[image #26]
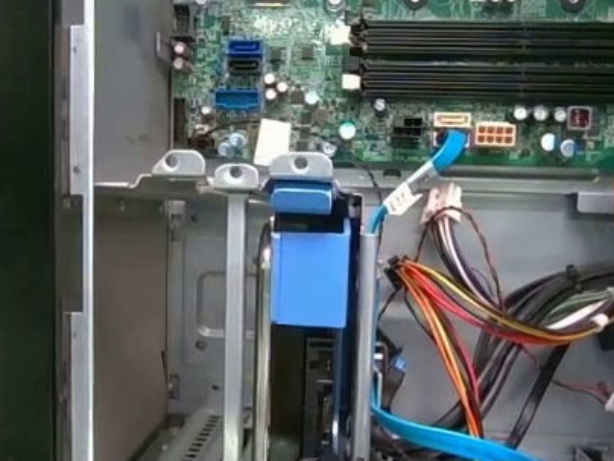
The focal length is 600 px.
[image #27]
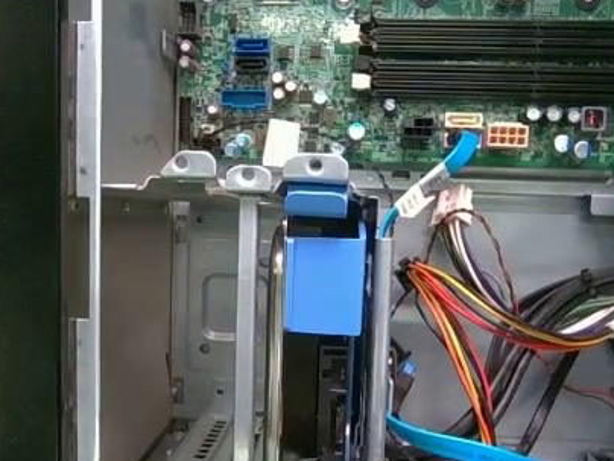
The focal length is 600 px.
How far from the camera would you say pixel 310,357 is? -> about 16.6 cm
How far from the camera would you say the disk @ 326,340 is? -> about 16.5 cm
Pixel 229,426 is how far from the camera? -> about 29.0 cm
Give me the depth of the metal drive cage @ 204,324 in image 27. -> about 31.9 cm
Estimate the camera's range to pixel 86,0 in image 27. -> about 15.2 cm
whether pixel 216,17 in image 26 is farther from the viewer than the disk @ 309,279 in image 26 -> yes
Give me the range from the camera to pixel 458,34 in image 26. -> about 29.3 cm
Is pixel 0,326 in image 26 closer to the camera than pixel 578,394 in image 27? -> yes
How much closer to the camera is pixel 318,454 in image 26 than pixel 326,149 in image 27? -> 12.7 cm
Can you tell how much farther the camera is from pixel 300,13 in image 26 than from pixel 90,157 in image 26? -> about 14.3 cm
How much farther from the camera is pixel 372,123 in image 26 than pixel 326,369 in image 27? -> 13.5 cm
